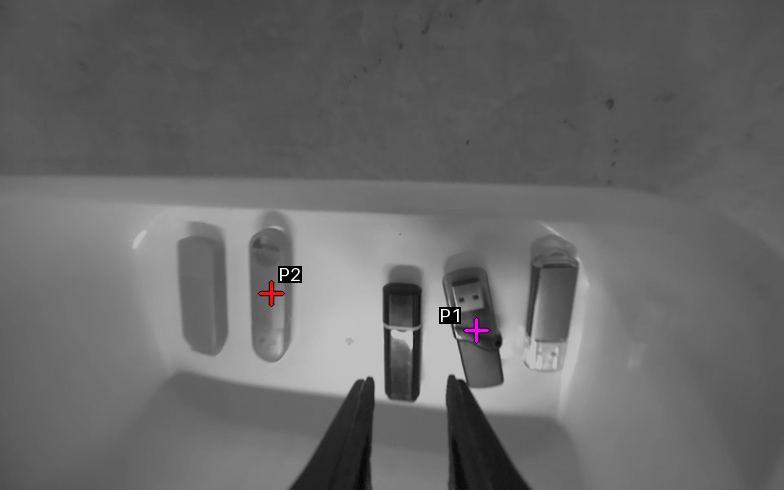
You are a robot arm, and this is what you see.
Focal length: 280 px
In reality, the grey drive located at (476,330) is 19 mm wide.
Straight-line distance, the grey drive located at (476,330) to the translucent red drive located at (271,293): 96 mm.
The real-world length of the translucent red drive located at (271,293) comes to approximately 66 mm.
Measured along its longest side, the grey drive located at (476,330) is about 55 mm.
